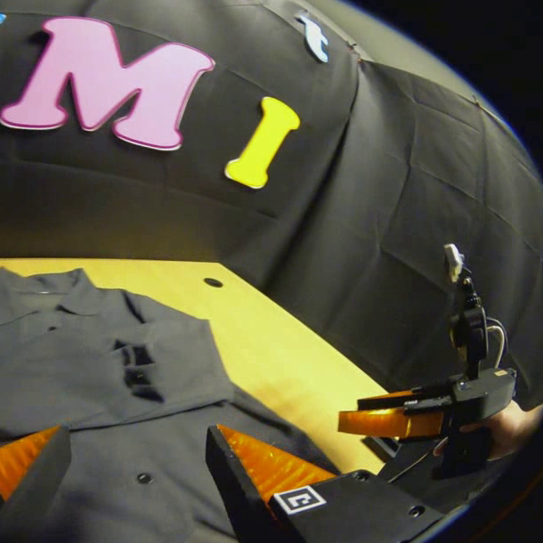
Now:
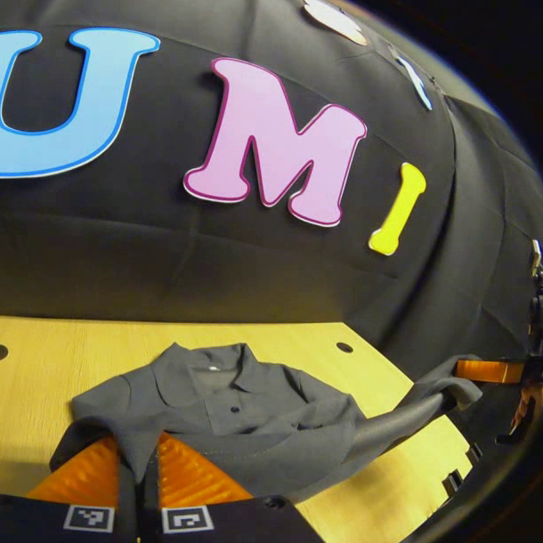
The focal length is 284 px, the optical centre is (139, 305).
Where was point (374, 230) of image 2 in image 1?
[230, 159]
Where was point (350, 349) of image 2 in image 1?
[219, 284]
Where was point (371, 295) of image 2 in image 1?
[248, 235]
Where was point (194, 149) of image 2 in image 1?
[13, 90]
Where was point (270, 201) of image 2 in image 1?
[90, 126]
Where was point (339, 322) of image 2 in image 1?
[214, 262]
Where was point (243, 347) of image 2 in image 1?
[79, 272]
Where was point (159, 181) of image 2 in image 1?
out of view
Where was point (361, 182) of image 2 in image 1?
[208, 112]
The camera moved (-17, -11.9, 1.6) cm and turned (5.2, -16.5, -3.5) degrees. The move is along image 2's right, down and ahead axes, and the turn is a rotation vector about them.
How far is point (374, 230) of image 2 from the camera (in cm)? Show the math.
In image 1: (230, 159)
Lens distortion: too large to triangulate
Depth ≈ 49.5 cm
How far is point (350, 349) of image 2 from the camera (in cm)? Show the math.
In image 1: (219, 284)
Lens distortion: too large to triangulate
Depth ≈ 63.0 cm
